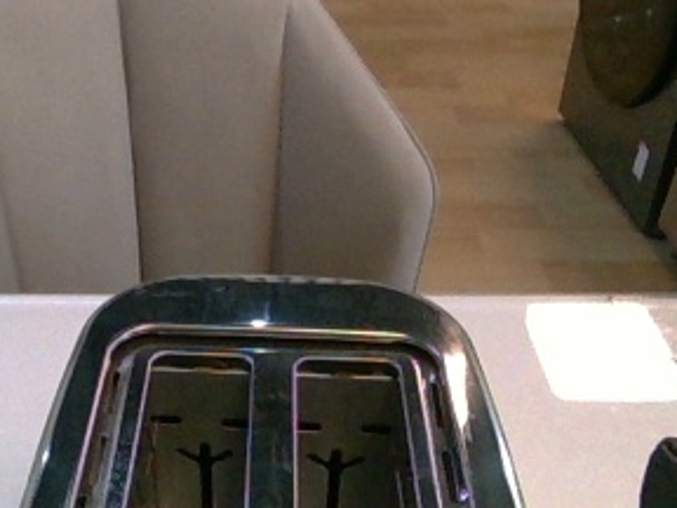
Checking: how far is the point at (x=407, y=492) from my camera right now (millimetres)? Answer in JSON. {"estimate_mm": 313}
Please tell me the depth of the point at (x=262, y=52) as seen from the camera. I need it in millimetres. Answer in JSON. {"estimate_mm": 853}
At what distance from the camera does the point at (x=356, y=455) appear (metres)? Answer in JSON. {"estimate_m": 0.369}
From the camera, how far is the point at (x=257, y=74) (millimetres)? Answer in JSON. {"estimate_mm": 857}
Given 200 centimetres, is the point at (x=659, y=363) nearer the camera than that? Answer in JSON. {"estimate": true}
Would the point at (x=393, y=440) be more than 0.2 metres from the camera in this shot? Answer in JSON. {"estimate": true}
